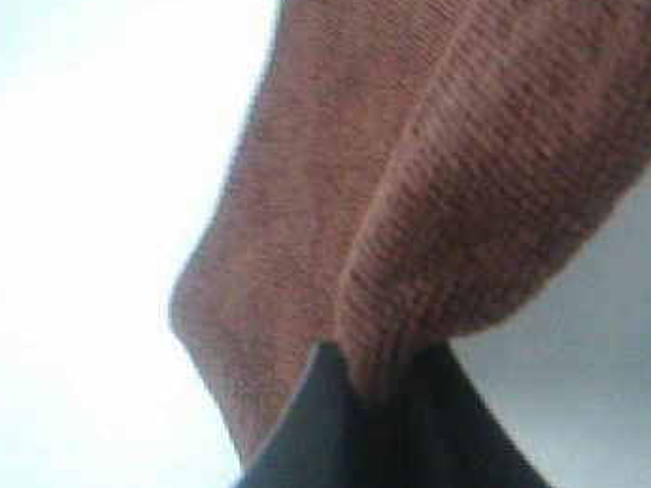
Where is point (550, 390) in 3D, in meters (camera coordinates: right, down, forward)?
(0.049, 0.032, 0.208)

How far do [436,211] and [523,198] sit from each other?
10 mm

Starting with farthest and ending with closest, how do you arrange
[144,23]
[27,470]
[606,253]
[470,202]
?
1. [27,470]
2. [144,23]
3. [606,253]
4. [470,202]

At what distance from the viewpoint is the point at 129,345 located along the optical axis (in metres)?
0.291

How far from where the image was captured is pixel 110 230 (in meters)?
0.291

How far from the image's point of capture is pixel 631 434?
0.200 metres

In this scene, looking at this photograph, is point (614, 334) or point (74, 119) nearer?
point (614, 334)

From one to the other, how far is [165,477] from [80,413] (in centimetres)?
3.8

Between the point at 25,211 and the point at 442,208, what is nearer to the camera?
the point at 442,208

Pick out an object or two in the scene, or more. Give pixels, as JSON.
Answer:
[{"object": "cloth", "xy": [519, 29]}]

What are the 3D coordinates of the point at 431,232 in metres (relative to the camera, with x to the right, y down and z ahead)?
(0.012, -0.001, 0.111)

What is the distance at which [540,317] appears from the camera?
20.7cm

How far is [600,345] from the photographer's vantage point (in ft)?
0.657

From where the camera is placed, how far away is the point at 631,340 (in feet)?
0.644

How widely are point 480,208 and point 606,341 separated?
0.100 metres

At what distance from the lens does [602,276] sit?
0.647 ft

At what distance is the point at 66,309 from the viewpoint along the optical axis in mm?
306
